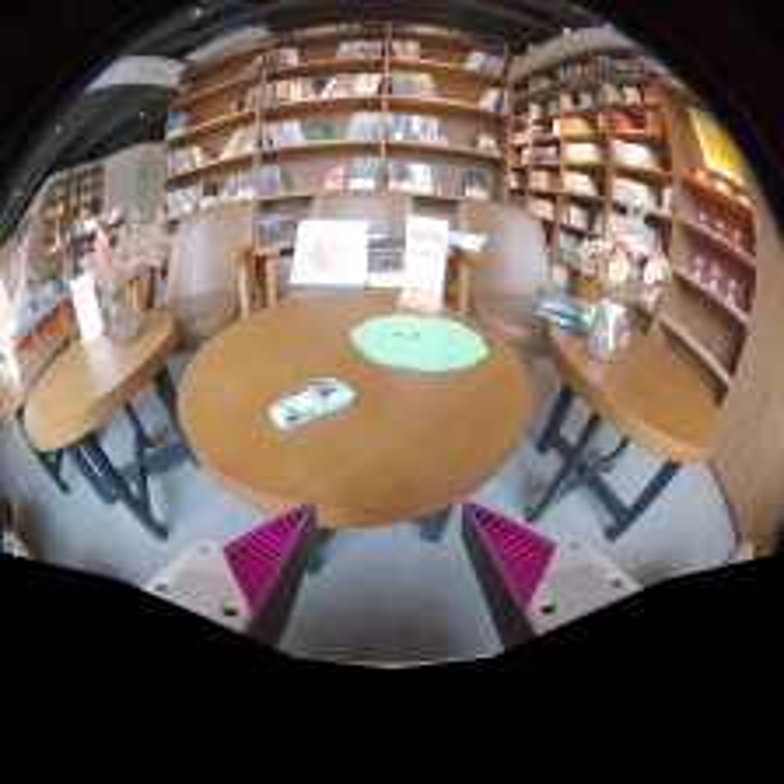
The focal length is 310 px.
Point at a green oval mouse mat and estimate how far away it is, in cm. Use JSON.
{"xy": [421, 344], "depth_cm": 55.4}
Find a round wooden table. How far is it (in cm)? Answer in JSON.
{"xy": [404, 449], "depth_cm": 35.2}
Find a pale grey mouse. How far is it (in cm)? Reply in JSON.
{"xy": [313, 404], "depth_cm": 38.4}
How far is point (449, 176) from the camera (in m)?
1.902
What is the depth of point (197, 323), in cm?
85.6
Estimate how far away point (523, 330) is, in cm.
90.8
